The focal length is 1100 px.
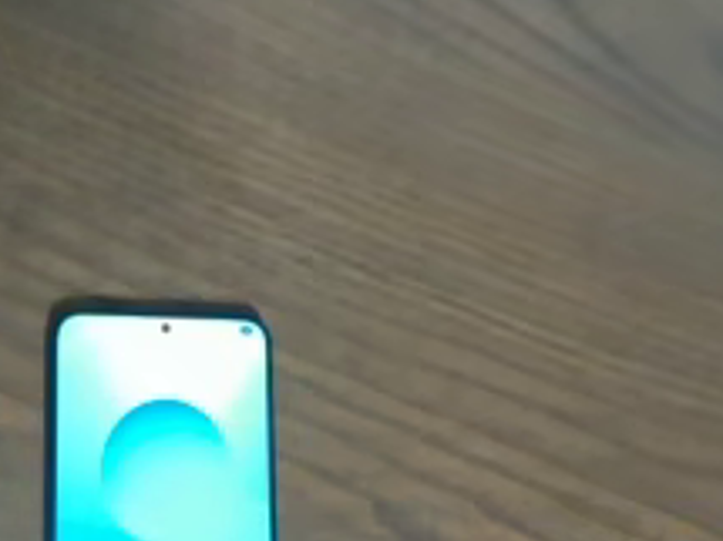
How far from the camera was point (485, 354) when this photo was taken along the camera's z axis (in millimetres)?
422

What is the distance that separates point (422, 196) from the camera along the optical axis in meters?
0.418

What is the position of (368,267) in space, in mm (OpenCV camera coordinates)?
(1, -1, 400)

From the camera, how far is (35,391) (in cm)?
32.7

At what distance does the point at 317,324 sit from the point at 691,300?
18.4cm

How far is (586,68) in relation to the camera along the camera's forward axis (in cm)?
47.7

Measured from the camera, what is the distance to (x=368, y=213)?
0.404m

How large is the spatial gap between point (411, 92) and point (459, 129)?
0.025 metres

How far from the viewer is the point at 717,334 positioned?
491 millimetres

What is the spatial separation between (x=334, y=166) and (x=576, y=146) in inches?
4.67

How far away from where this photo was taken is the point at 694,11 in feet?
1.710

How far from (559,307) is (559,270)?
0.59 inches

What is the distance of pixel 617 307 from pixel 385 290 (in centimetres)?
11.2

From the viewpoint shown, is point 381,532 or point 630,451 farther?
point 630,451

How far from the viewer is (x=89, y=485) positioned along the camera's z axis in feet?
1.065

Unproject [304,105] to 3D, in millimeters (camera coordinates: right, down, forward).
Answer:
(-22, -60, 397)

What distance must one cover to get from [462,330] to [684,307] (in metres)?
0.117

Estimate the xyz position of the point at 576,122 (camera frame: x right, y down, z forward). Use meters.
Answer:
(0.087, -0.062, 0.468)

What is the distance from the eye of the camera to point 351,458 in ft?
1.255

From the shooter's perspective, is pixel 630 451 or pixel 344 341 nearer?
pixel 344 341
